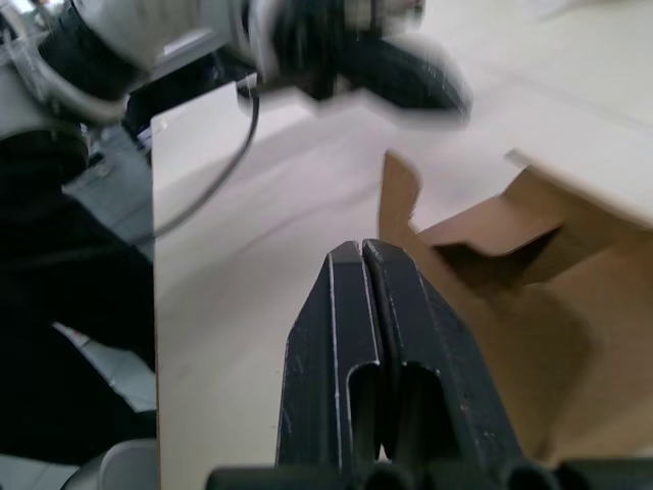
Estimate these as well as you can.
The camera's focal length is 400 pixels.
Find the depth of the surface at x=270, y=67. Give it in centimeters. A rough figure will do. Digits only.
21
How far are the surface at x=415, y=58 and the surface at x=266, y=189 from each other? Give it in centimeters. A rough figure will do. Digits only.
22
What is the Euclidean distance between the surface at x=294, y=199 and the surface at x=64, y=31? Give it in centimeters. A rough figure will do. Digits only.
19
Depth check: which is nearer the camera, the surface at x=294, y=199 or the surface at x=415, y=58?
surface at x=415, y=58
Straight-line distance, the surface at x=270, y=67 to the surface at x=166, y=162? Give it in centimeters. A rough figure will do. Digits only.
34
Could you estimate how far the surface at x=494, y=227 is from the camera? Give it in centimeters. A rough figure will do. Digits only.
17
